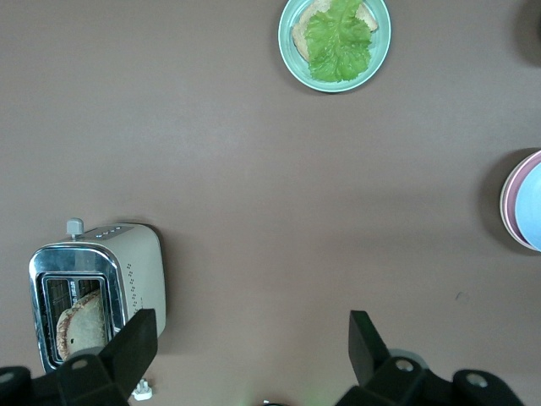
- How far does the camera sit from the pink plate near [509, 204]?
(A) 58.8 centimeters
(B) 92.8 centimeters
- A
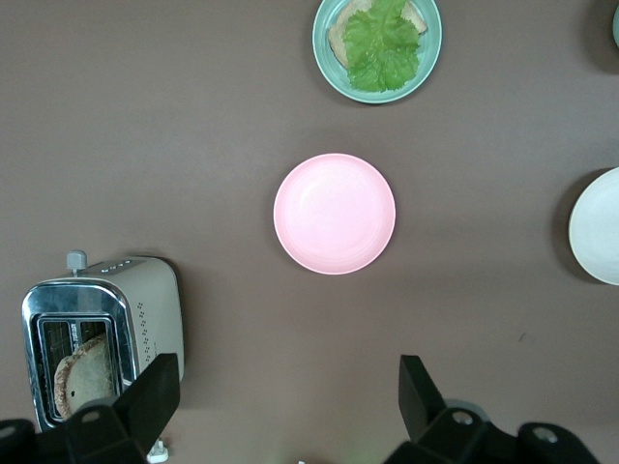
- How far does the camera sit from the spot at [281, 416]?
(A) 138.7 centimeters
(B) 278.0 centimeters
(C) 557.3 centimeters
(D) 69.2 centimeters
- D
